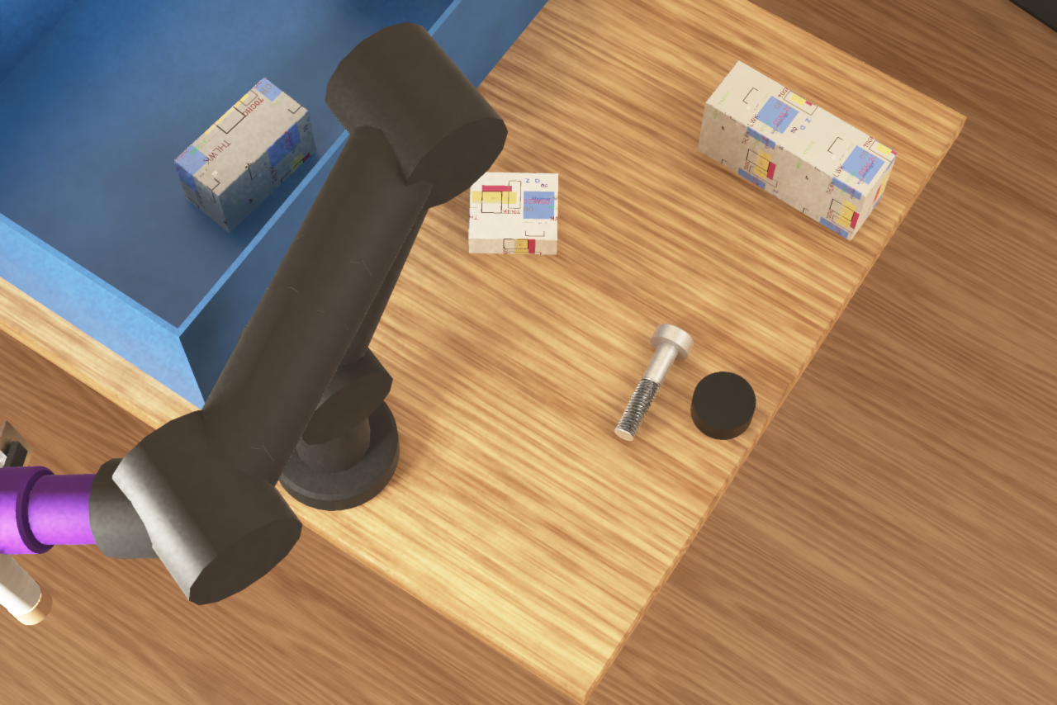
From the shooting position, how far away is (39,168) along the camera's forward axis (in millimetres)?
1810

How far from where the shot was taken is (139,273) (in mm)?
1763

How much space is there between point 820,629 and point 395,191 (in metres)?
1.371

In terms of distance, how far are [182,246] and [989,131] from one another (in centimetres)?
144.5

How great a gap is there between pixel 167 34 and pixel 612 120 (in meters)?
0.460

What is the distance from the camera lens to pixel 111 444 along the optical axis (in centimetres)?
255.8

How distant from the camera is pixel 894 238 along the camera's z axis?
2696mm

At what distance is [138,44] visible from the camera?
187.0cm

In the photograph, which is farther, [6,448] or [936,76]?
[936,76]

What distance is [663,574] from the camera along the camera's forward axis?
64.71 inches

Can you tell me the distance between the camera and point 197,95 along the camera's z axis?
1.846 m

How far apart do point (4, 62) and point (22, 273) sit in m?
0.260

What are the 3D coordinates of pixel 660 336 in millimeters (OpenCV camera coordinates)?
(121, -15, 1702)

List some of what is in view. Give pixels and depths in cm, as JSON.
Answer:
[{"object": "cylinder", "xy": [722, 405], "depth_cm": 168.4}]

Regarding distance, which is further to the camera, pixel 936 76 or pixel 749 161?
pixel 936 76

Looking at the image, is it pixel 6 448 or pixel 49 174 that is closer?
pixel 6 448

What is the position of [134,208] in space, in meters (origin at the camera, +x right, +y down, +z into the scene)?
(-0.381, -0.139, 1.792)

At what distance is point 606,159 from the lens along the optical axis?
71.65 inches
